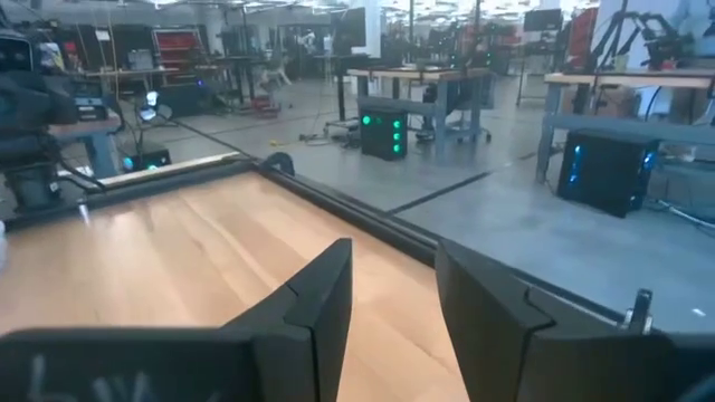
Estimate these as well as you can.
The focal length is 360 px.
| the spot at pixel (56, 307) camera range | 0.4 m |
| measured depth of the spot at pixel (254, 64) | 4.8 m |
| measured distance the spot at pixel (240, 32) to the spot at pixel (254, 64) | 0.4 m |
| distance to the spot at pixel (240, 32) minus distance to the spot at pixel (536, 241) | 2.7 m |
